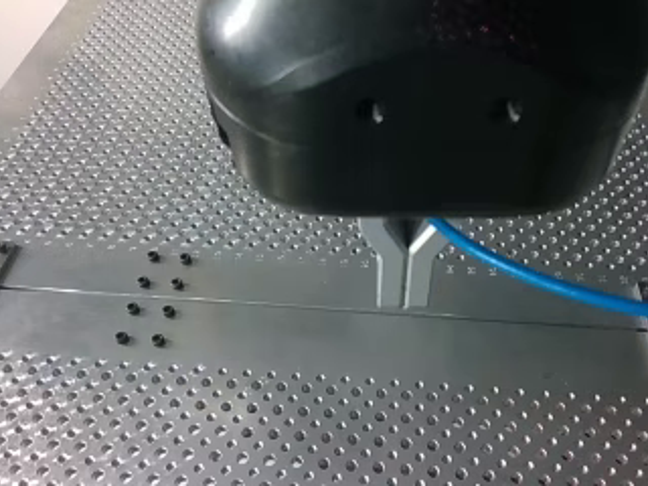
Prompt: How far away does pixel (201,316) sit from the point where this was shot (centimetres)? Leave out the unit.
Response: 53.8

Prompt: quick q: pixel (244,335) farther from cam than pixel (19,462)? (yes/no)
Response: Yes.

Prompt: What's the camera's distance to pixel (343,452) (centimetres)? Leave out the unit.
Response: 45.4

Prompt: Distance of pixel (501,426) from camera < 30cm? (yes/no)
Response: No.

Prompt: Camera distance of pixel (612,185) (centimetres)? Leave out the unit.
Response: 64.2

